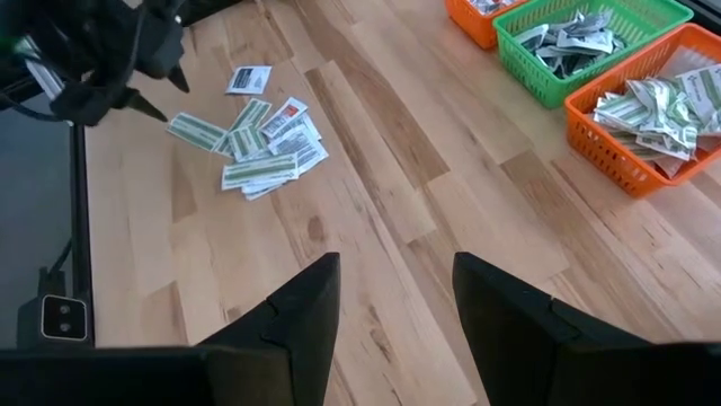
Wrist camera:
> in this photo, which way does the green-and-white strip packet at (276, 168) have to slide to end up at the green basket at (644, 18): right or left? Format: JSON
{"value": "right"}
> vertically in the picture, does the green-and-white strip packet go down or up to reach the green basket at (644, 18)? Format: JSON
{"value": "up"}
